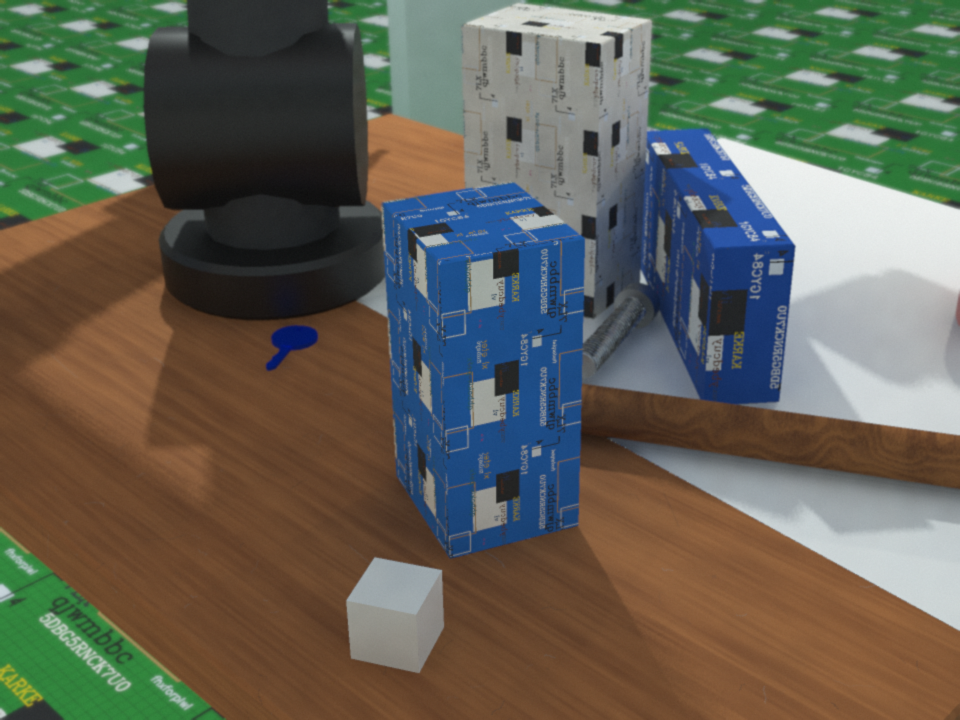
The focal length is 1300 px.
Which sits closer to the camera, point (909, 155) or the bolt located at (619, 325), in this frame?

The bolt located at (619, 325)

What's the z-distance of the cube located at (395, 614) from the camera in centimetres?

Approx. 49.1 centimeters

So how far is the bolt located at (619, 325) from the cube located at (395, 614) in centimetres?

Approx. 28.1 centimeters

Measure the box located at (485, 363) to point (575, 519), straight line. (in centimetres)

Approx. 9.8 centimeters

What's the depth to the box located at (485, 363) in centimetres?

Approx. 52.7 centimeters

